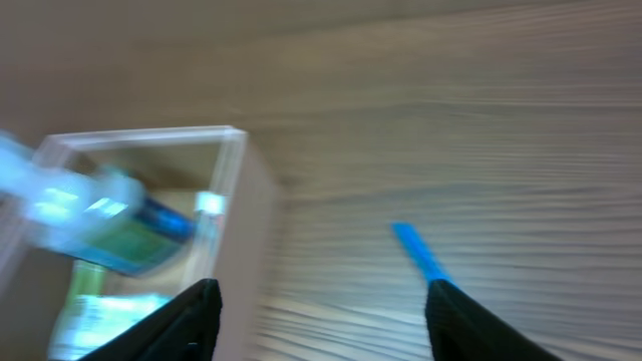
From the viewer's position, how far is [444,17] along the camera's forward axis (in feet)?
1.379

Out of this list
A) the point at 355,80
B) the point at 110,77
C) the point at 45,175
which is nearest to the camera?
the point at 45,175

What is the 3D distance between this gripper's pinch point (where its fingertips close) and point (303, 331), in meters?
0.196

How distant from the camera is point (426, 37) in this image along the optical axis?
41.0cm

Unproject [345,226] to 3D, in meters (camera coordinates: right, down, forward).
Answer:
(0.026, 0.044, 0.306)

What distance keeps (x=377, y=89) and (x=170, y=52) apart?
357mm

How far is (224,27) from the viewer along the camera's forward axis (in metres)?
0.495

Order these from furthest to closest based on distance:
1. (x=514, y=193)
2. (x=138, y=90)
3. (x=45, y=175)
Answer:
(x=138, y=90)
(x=514, y=193)
(x=45, y=175)

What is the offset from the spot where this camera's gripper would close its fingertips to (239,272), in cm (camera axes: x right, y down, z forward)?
(-5.9, 3.5, 14.9)

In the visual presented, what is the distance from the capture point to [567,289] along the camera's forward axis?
0.790 feet

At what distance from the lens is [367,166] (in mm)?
334

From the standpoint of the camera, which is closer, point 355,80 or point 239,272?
point 239,272

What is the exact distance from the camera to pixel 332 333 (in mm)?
262

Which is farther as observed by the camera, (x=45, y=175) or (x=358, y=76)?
(x=358, y=76)

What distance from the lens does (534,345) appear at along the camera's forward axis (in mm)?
59

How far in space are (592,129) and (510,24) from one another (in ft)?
0.555

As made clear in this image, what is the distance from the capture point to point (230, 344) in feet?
0.755

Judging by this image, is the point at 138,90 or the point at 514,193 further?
the point at 138,90

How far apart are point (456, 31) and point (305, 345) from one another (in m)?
0.393

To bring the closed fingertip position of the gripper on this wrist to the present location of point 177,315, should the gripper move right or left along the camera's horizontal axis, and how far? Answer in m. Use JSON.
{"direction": "left", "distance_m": 0.032}

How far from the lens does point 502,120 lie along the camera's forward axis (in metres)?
0.325

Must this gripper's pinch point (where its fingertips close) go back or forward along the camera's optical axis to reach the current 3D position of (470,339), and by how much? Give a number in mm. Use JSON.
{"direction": "back", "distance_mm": 27}

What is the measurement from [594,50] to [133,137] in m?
0.472

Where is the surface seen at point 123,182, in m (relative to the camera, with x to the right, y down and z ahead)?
(-0.156, 0.002, 0.260)

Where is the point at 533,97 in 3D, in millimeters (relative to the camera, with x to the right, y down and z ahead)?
(220, -83, 331)

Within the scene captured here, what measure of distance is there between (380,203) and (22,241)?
1.003ft
